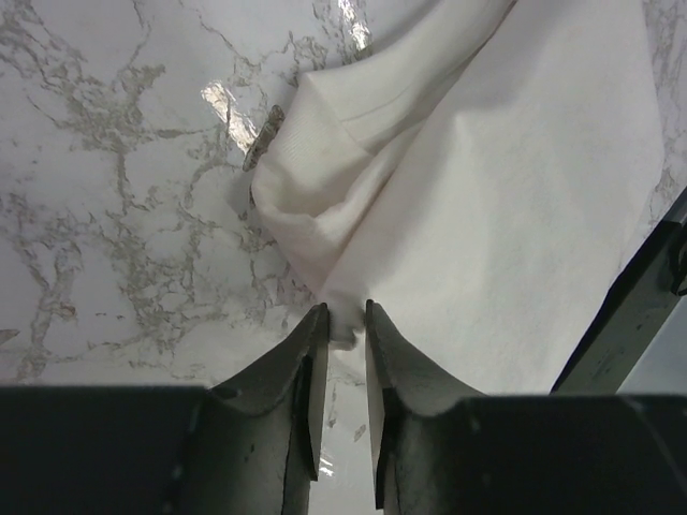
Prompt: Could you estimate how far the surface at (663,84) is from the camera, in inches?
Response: 12.6

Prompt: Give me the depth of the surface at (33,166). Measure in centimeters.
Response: 12.0

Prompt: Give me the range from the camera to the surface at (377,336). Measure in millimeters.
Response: 109

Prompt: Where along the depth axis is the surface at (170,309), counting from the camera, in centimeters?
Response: 15.4

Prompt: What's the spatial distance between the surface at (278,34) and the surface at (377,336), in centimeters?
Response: 11.2

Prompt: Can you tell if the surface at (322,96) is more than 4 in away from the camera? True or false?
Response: True.

